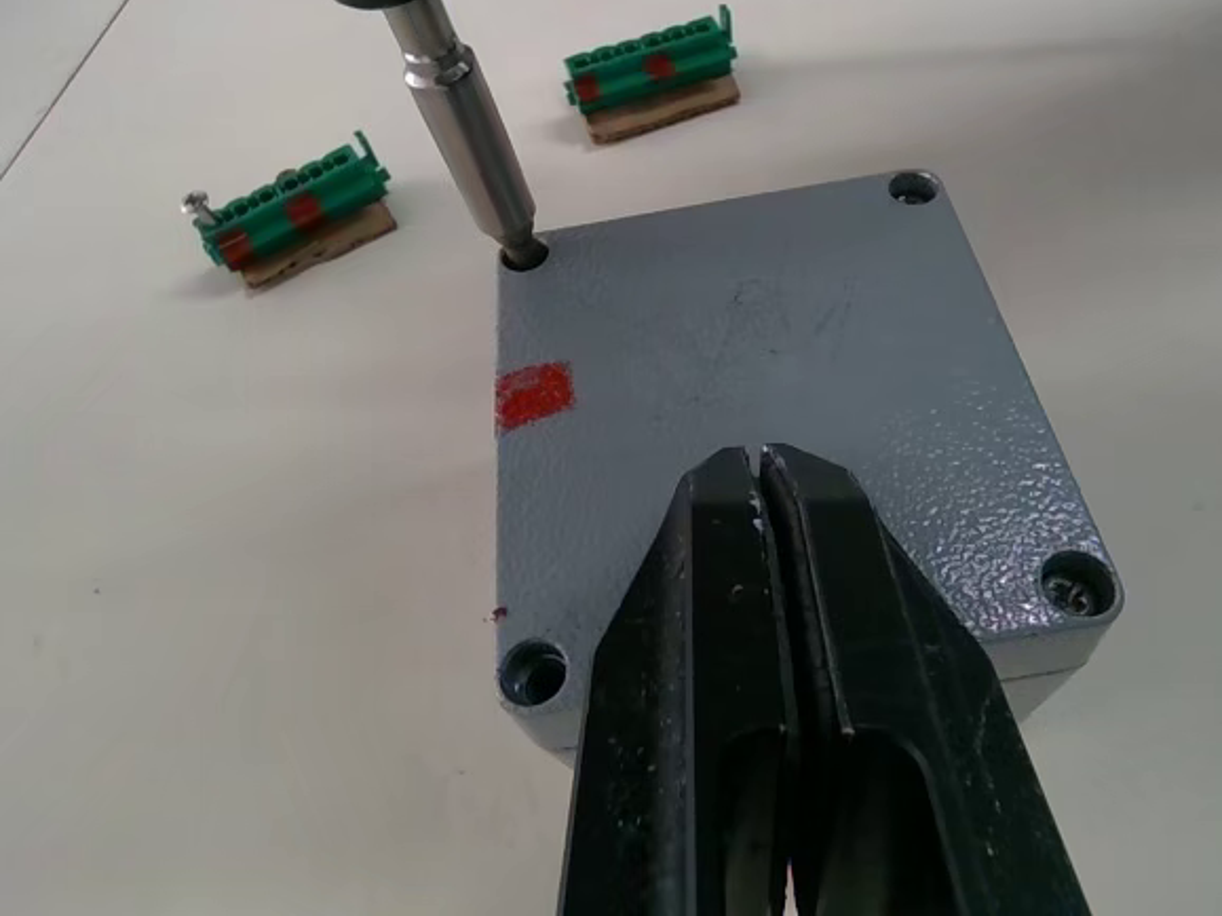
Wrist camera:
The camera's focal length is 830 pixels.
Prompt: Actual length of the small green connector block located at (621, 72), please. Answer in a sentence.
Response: The span of the small green connector block located at (621, 72) along its longest direction is 4.9 centimetres.

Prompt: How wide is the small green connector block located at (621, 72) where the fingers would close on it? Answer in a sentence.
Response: Measured across, the small green connector block located at (621, 72) comes to 1.6 centimetres.

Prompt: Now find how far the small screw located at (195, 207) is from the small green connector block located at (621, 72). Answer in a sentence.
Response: Measured in 3D, the distance from the small green connector block located at (621, 72) to the small screw located at (195, 207) is 11.6 centimetres.

